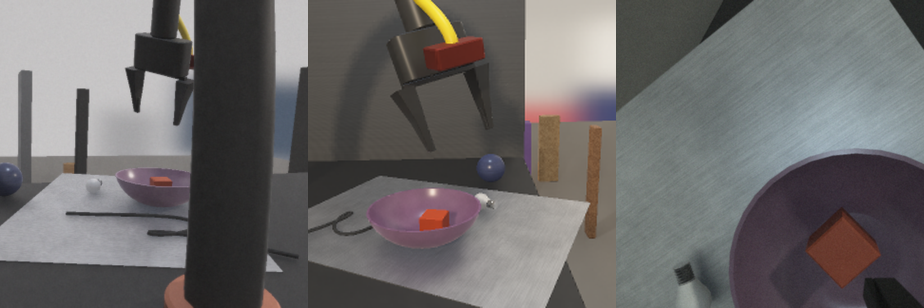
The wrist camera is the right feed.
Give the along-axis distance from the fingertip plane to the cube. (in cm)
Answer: The cube is 8.7 cm ahead.
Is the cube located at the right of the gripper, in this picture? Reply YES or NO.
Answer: YES
